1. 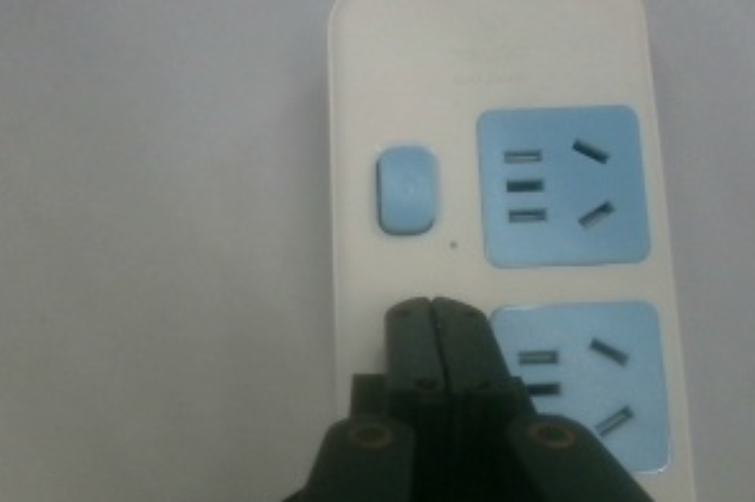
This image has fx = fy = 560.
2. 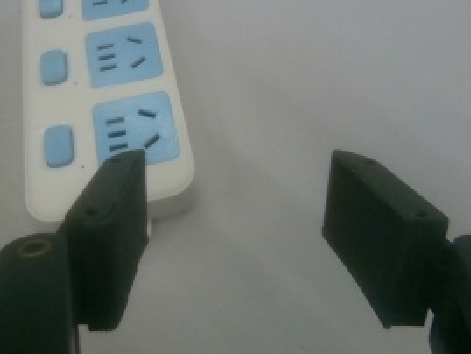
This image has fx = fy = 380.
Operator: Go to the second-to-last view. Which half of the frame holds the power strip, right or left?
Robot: right
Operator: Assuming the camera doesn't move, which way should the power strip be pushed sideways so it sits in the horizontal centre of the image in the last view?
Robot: right
